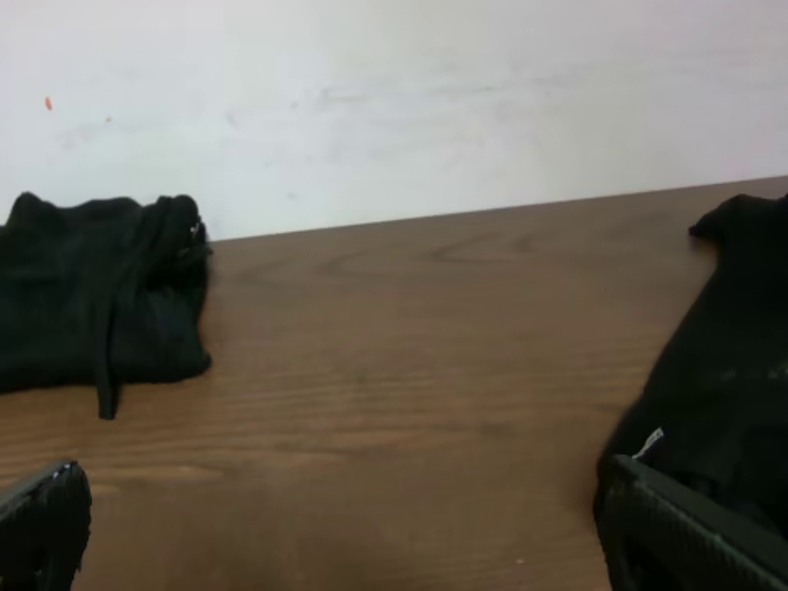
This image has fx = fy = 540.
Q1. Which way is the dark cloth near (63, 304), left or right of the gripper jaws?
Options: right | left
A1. left

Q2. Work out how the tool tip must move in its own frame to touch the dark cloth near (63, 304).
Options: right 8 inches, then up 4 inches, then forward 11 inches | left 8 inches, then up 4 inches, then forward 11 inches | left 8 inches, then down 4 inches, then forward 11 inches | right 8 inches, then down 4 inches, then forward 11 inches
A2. left 8 inches, then down 4 inches, then forward 11 inches

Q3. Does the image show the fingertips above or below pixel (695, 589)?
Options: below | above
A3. above

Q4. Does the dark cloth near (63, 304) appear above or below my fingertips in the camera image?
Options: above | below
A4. above

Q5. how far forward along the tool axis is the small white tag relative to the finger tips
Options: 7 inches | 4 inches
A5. 7 inches

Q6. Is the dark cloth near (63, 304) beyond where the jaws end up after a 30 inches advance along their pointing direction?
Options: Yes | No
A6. No

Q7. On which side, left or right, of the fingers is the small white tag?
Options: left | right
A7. right

